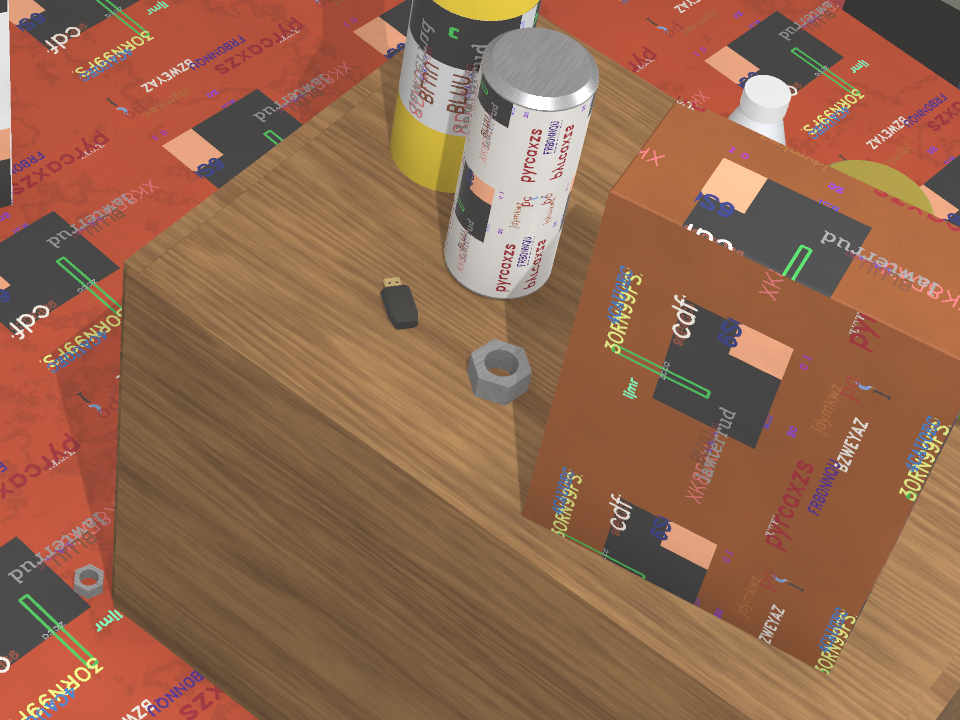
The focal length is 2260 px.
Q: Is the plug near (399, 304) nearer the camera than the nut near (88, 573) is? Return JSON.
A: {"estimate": true}
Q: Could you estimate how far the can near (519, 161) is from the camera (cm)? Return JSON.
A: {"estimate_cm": 101.2}
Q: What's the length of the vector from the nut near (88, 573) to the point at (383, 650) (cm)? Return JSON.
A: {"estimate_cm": 24.5}
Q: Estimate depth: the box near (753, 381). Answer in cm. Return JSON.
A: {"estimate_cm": 87.8}
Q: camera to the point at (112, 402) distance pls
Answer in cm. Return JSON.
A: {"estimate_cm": 137.4}
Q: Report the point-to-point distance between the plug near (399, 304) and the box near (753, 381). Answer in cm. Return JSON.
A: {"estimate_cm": 24.1}
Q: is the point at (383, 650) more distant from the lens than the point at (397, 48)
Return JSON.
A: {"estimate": false}
